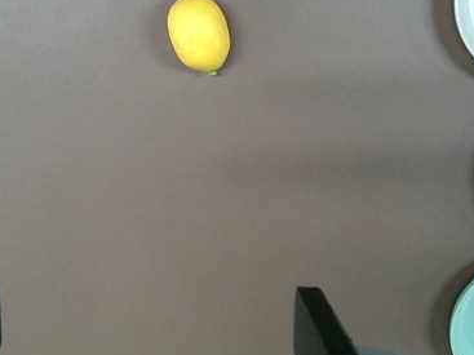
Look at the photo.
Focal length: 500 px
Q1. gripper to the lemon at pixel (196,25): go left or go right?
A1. From what I can see, right.

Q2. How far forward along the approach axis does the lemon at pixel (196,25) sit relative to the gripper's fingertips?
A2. Around 36.1 centimeters to go.

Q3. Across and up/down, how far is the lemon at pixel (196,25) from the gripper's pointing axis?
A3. It's 2.7 centimeters right and 13.0 centimeters up in the gripper's frame.

